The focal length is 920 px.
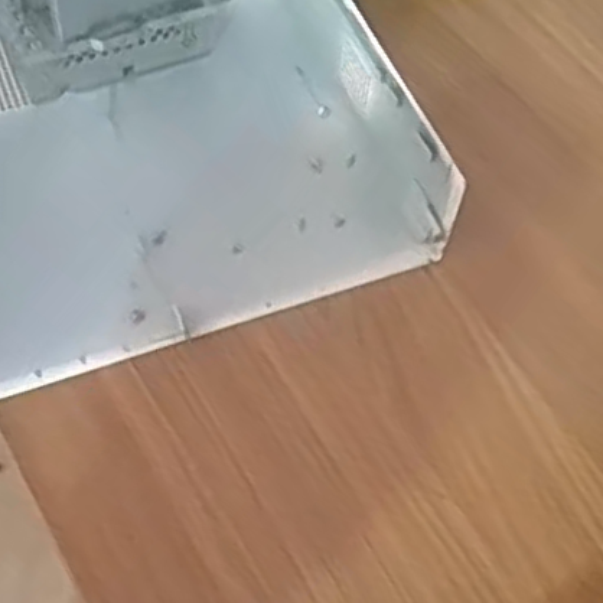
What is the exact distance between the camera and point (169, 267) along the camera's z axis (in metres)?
0.532

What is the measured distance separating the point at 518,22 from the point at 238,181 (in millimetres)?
260

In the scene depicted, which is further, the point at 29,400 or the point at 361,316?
the point at 361,316

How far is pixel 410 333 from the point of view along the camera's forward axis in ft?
1.712

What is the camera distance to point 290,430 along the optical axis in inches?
19.00

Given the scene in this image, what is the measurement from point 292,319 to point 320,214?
0.079m

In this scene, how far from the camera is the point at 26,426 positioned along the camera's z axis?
462mm

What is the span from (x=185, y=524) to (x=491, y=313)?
213 millimetres

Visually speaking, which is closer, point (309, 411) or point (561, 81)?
point (309, 411)

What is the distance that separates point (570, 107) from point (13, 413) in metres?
0.414

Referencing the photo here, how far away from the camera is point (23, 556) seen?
1083 mm

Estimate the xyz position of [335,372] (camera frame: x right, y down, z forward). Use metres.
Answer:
(0.019, 0.039, 0.504)

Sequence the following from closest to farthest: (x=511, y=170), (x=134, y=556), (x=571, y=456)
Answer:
(x=134, y=556), (x=571, y=456), (x=511, y=170)

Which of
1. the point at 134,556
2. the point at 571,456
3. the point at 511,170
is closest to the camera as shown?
the point at 134,556

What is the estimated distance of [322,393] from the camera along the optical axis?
49.6 centimetres

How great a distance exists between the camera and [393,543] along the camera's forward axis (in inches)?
17.87

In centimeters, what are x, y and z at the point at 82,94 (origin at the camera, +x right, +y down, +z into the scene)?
(-13.8, -13.0, 59.6)

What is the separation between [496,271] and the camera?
0.550 m

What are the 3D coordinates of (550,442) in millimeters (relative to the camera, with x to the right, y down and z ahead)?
(134, 76, 493)

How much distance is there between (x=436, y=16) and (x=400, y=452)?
0.346m

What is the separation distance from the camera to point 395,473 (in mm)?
475

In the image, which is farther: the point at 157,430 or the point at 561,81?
the point at 561,81

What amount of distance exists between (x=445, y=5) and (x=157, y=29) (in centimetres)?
21.7
